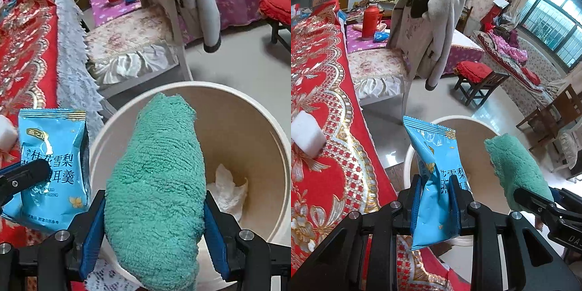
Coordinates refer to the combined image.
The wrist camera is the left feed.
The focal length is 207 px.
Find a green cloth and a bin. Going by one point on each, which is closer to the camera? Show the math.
Green cloth: pixel (158, 183), depth ≈ 9.6 cm
Bin: pixel (287, 147), depth ≈ 19.4 cm
Comparison: 9.6 < 19.4
Closer: green cloth
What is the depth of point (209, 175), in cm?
40.2
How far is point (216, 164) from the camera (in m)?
0.397
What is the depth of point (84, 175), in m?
0.177
